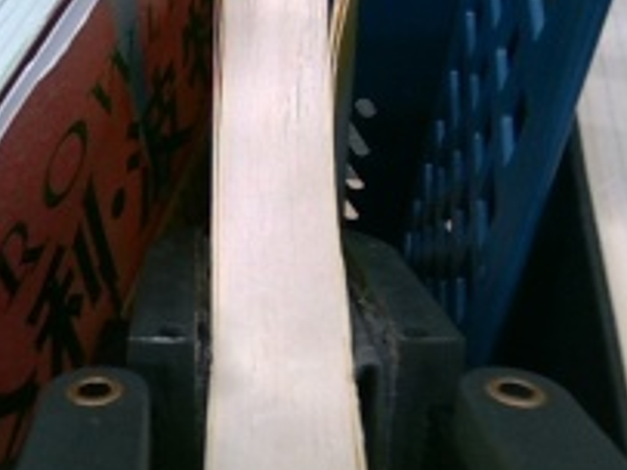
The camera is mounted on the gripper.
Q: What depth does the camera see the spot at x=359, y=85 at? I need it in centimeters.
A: 21.1
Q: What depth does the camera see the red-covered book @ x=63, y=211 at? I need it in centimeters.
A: 7.9
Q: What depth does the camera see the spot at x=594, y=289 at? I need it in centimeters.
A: 9.7
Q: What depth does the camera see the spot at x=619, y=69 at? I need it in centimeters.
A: 12.2
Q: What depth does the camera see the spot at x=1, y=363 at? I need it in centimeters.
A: 6.4
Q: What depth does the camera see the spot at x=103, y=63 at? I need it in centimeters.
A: 8.3
